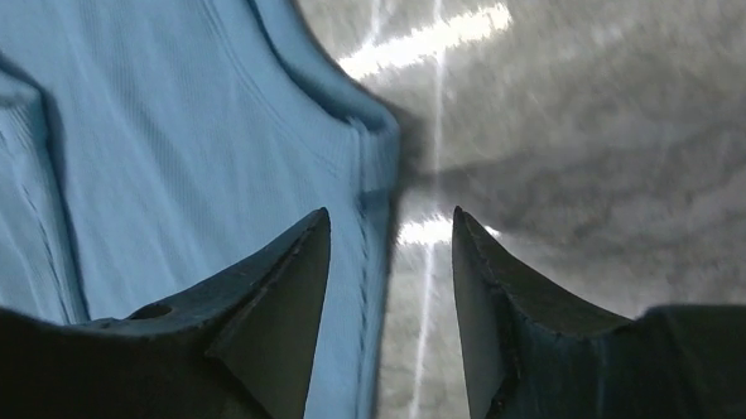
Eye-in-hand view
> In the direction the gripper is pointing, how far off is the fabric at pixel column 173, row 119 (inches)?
Close to 2.4 in.
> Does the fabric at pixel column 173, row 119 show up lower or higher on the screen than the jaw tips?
In the image, the fabric at pixel column 173, row 119 appears higher than the jaw tips.
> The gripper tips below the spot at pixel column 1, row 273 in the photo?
No.
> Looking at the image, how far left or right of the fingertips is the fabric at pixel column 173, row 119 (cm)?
It comes to 9.0 cm left.
